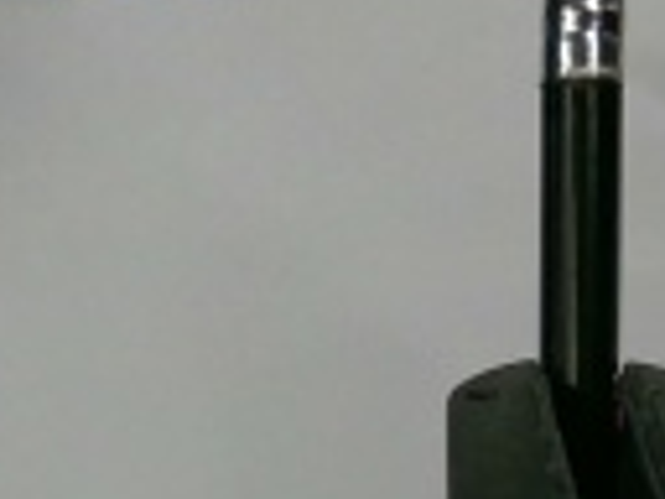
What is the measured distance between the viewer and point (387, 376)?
0.747 ft

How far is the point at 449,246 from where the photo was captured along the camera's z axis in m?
0.243

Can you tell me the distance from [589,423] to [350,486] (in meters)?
0.136

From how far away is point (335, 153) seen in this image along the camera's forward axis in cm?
26.5

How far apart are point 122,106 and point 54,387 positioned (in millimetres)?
77

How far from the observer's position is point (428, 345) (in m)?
0.230

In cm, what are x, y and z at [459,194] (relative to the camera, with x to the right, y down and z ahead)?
(2.9, -1.2, 25.1)

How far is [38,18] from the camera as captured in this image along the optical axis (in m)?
0.311

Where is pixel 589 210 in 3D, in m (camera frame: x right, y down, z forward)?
(0.020, -0.003, 0.085)

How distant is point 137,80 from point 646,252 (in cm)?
13.3

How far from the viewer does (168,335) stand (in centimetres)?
24.4

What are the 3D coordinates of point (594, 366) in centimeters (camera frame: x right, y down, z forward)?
(2.0, 0.9, 8.4)

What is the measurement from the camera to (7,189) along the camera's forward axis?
0.277 m

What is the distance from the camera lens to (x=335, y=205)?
25.6 cm

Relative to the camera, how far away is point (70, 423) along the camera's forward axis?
23.5 cm
